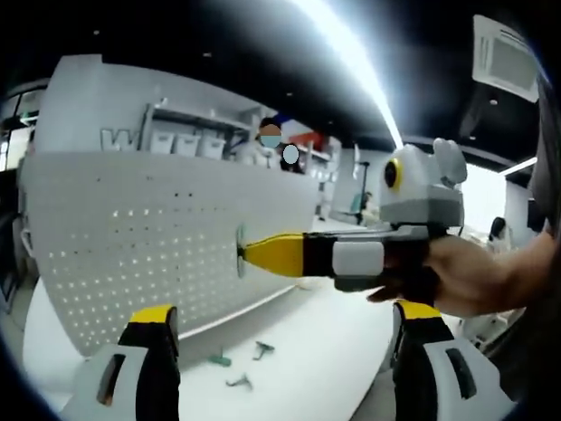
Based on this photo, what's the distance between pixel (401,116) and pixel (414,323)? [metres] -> 4.37
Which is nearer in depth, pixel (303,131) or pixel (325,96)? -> pixel (325,96)
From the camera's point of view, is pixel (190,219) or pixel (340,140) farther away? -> pixel (340,140)
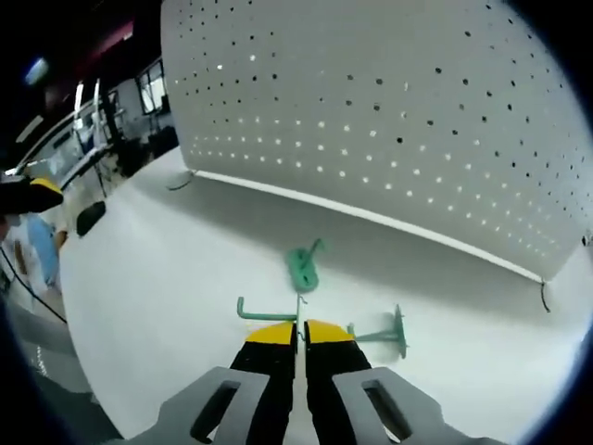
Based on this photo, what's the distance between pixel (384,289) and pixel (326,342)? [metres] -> 0.10
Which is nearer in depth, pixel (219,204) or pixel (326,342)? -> pixel (326,342)
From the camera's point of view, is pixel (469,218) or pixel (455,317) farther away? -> pixel (469,218)
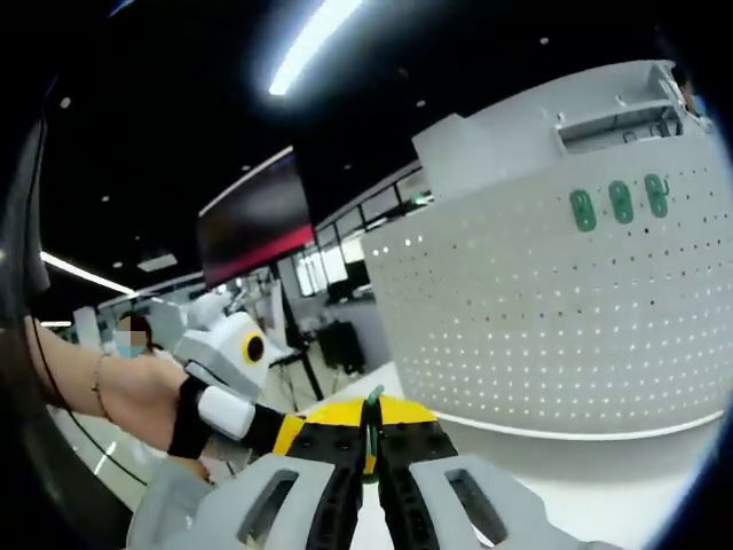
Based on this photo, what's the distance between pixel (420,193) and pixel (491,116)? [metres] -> 1.75
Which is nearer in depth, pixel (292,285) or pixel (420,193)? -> pixel (420,193)
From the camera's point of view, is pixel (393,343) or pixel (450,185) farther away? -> pixel (450,185)
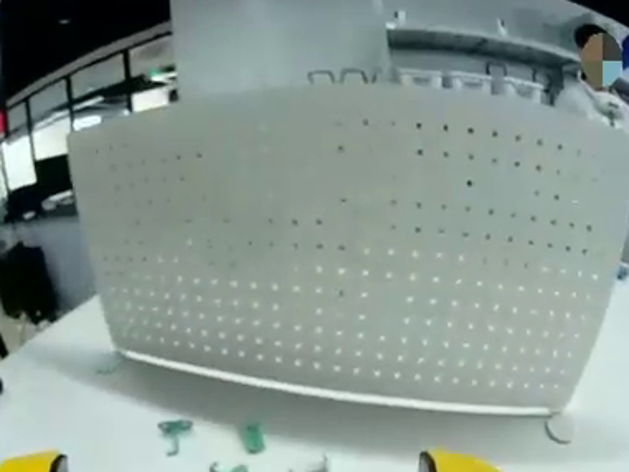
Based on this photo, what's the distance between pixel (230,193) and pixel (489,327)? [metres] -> 0.33
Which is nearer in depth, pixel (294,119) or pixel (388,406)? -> pixel (294,119)
